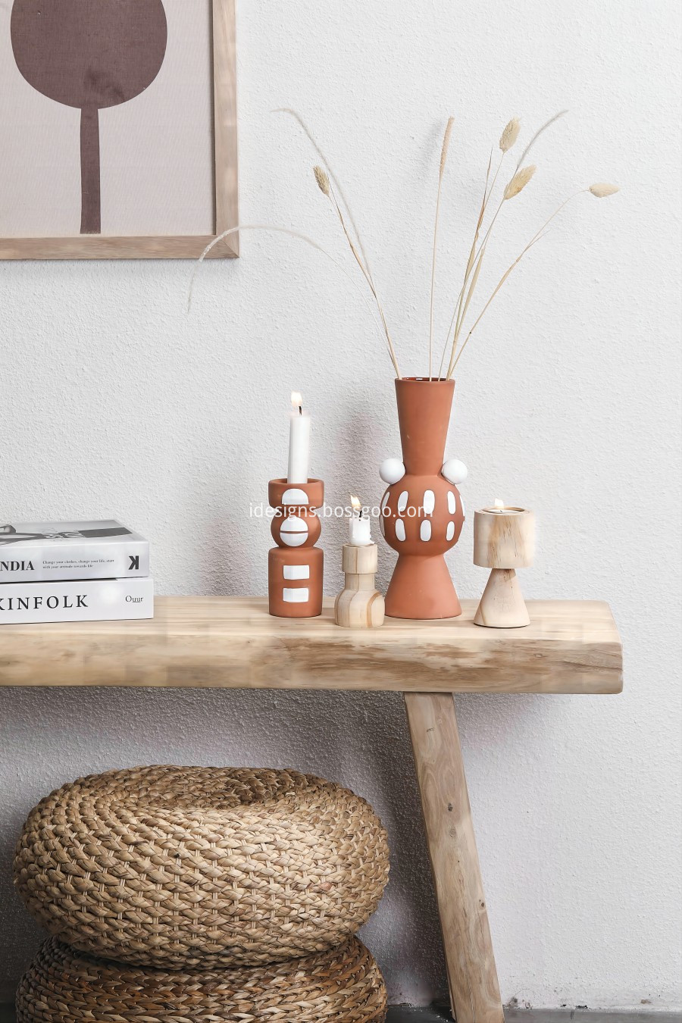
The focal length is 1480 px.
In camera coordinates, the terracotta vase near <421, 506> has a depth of 1.629 metres.
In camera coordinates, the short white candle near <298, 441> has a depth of 1.649 metres.
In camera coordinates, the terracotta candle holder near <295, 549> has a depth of 1.644 metres.
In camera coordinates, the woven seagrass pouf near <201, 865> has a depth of 1.503 metres.
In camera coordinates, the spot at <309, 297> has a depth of 1.742 metres.
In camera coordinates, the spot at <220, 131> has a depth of 1.708 metres.
